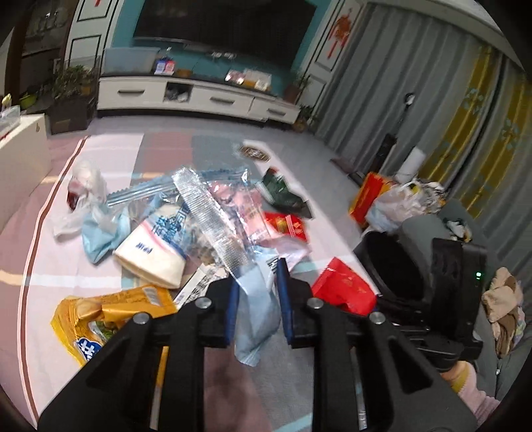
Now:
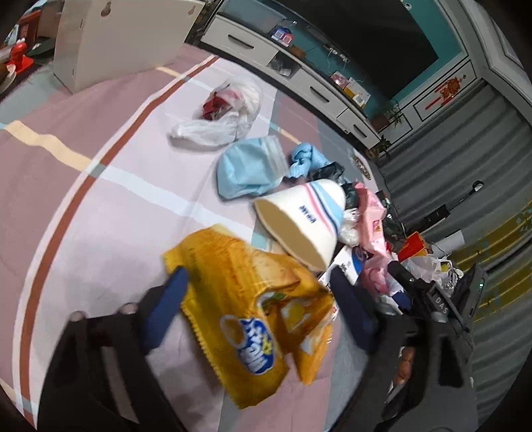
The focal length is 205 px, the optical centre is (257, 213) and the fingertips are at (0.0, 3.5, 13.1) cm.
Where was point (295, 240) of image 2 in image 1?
[142, 273]
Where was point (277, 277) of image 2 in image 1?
[85, 309]
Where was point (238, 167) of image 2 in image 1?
[90, 238]
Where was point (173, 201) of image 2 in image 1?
[67, 280]
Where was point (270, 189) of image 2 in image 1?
[121, 240]
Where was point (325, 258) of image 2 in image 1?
[167, 277]
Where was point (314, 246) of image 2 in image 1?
[151, 273]
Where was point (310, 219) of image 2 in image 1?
[147, 251]
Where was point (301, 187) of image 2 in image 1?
[139, 227]
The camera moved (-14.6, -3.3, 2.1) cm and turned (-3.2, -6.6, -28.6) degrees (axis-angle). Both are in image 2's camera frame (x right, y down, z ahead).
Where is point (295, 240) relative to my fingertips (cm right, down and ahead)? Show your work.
Match in image 1: (142, 273)
Lens distortion: too large to triangulate
Estimated depth ≈ 18.1 cm
Right of the camera = (x − centre x) × depth / focal length = (295 − 257) × 18.1 / 205 = 3.4 cm
Down from the camera = (y − centre y) × depth / focal length = (240 − 213) × 18.1 / 205 = 2.4 cm
From the fingertips = (right, down, depth) − fingertips = (3.4, 2.4, 18.1) − (0.0, 3.5, 13.1) = (3.4, -1.1, 5.0) cm
Between the fingers? no
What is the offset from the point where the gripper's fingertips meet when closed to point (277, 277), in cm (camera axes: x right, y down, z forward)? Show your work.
Match in image 1: (85, 309)
Lens distortion: too large to triangulate
Estimated depth ≈ 9.8 cm
Right of the camera = (x − centre x) × depth / focal length = (277 − 257) × 9.8 / 205 = 1.0 cm
Down from the camera = (y − centre y) × depth / focal length = (277 − 213) × 9.8 / 205 = 3.1 cm
From the fingertips = (right, down, depth) − fingertips = (1.0, 3.1, 9.8) − (0.0, 3.5, 13.1) = (1.0, -0.4, -3.3) cm
Between the fingers? maybe
